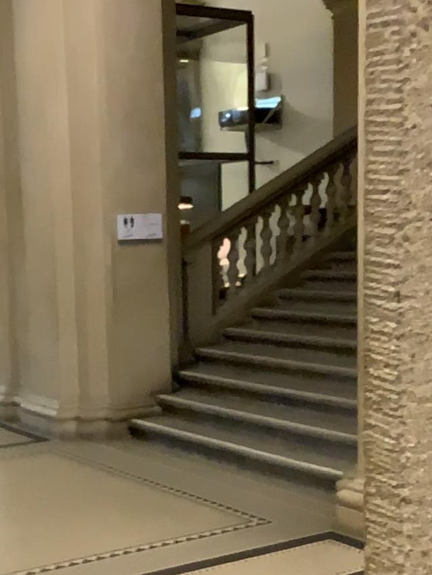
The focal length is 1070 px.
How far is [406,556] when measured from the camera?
39 cm

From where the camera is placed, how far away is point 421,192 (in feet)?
1.25

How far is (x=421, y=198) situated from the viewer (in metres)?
0.38

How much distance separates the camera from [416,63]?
380 millimetres
